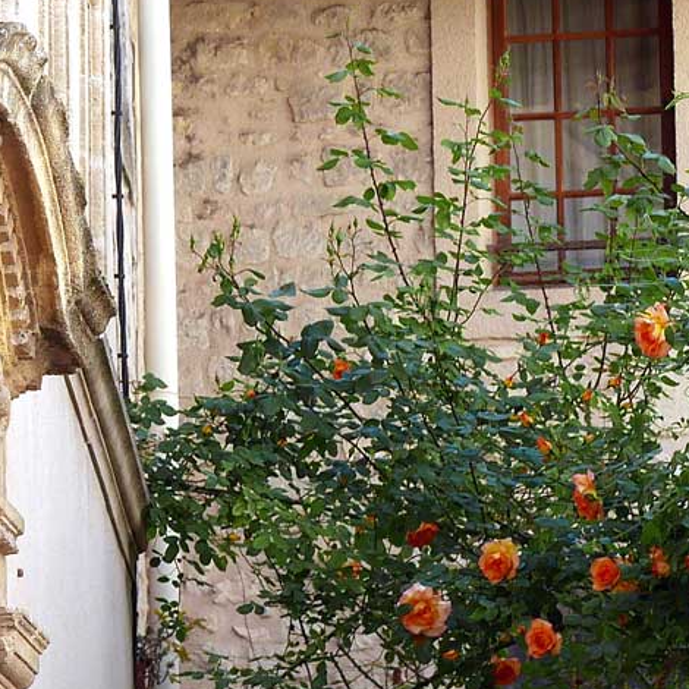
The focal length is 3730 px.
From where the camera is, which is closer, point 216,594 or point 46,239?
point 46,239

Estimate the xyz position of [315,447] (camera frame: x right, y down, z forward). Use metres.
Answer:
(-0.09, 0.31, 11.28)

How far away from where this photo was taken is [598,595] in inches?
397

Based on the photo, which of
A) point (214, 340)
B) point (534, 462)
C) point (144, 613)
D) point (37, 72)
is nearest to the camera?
point (37, 72)

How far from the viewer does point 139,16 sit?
518 inches

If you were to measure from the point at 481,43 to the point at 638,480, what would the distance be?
5.29 meters

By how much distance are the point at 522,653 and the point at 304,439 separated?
8.96 ft

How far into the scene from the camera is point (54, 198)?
6.89 m

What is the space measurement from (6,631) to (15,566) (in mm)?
946

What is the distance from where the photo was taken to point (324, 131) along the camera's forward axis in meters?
15.4

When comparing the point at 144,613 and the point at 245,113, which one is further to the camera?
the point at 245,113

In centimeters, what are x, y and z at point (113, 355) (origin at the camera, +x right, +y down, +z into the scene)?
(-72, 3, 1158)

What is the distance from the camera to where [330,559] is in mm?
10742

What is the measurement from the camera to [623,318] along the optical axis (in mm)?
11031

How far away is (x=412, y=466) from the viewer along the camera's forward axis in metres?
10.7

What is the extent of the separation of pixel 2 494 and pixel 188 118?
8478 mm

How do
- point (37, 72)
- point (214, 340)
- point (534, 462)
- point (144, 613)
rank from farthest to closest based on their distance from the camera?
1. point (214, 340)
2. point (144, 613)
3. point (534, 462)
4. point (37, 72)

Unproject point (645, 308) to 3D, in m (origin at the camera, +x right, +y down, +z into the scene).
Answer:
(0.87, -0.10, 10.78)

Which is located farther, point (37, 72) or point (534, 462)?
point (534, 462)

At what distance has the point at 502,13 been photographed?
15696 millimetres

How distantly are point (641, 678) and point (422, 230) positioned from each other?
5.20m

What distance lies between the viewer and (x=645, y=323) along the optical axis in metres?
9.81

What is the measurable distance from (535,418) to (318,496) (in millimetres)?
697
